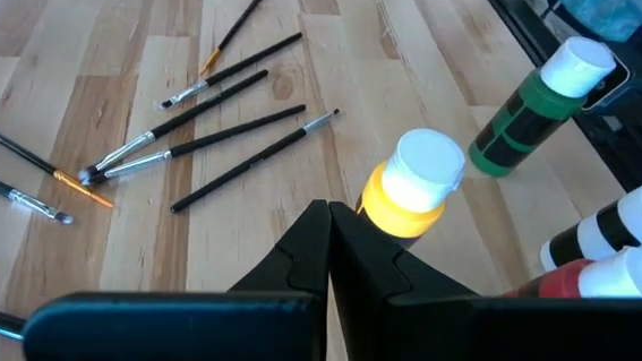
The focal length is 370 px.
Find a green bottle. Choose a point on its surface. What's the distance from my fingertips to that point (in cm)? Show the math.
Where the fingertips would meet: pixel (328, 224), depth ≈ 11.0 cm
Green bottle: pixel (547, 99), depth ≈ 20.8 cm
Ahead = object depth − fingertip depth = 20.8 − 11.0 = 9.8 cm
Right of the fingertips ≈ 13.5 cm
Down from the fingertips ≈ -5.4 cm
Total distance = √(ahead² + right² + down²) = √(9.8² + 13.5² + (-5.4)²) = 17.5 cm
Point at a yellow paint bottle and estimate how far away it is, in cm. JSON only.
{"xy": [413, 180], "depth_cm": 13.4}
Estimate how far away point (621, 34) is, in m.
1.72
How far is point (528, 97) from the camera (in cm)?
21.6
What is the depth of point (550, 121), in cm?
21.6
